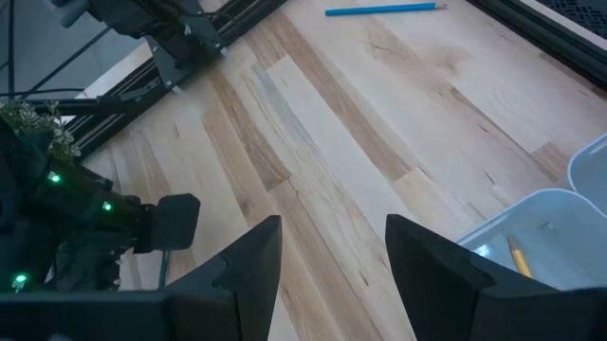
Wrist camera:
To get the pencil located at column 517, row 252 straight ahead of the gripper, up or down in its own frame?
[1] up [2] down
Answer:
[2]
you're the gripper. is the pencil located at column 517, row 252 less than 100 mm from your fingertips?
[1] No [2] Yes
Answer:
[1]
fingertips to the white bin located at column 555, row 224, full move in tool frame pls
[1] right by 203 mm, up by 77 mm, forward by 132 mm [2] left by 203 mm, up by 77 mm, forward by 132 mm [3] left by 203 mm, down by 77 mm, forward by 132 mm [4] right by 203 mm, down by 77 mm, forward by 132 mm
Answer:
[4]
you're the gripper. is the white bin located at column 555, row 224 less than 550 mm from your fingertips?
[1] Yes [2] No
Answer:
[1]
